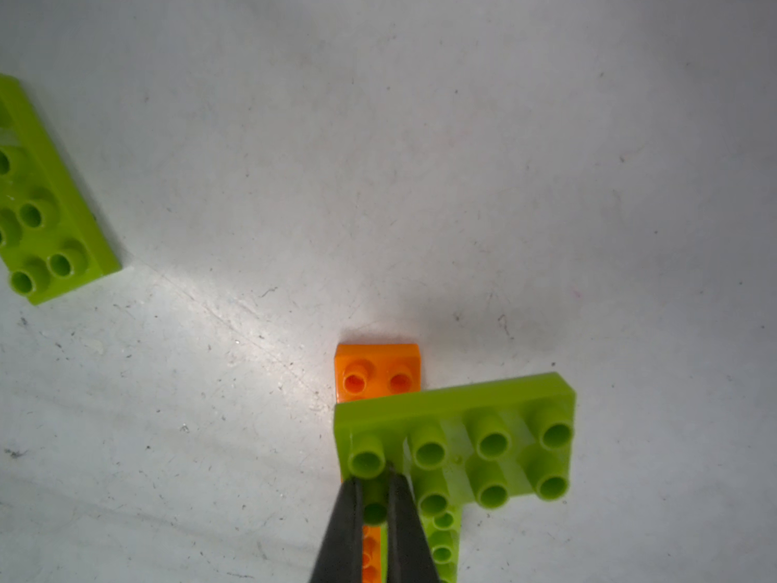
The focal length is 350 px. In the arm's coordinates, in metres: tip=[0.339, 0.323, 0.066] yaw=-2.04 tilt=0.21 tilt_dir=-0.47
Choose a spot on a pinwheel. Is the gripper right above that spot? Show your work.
Pinwheel: pixel (454, 420)
Going straight down, the gripper lands at: (379, 500)
Error right in the picture ≈ 0.020 m
Error up in the picture ≈ 0.021 m
Picture right, in the arm's axes = (cos(yaw), sin(yaw)) = (cos(-2.04), sin(-2.04)) = (-0.452, -0.892)
Picture up, in the arm's axes = (-sin(yaw), cos(yaw)) = (0.892, -0.452)
Move = error right * picture right + error up * picture up = 0.020 * (-0.452, -0.892) + 0.021 * (0.892, -0.452) = (0.010, -0.027) m
Goal = tip + move = (0.339, 0.323) + (0.010, -0.027) = (0.349, 0.296) m
Length of the move = sqrt(0.010^2 + (-0.027)^2) = 0.029 m
Lined up (within 0.02 m)? 0.029 >= 0.02, so no
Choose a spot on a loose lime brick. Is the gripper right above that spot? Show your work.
Loose lime brick: pixel (21, 186)
Going straight down, the gripper lands at: (379, 500)
Error right in the picture ≈ -0.117 m
Error up in the picture ≈ 0.076 m
Picture right, in the arm's axes = (cos(yaw), sin(yaw)) = (cos(-2.04), sin(-2.04)) = (-0.452, -0.892)
Picture up, in the arm's axes = (-sin(yaw), cos(yaw)) = (0.892, -0.452)
Move = error right * picture right + error up * picture up = -0.117 * (-0.452, -0.892) + 0.076 * (0.892, -0.452) = (0.121, 0.070) m
Goal = tip + move = (0.339, 0.323) + (0.121, 0.070) = (0.460, 0.393) m
Length of the move = sqrt(0.121^2 + 0.070^2) = 0.140 m
Lined up (within 0.02 m)? 0.140 >= 0.02, so no
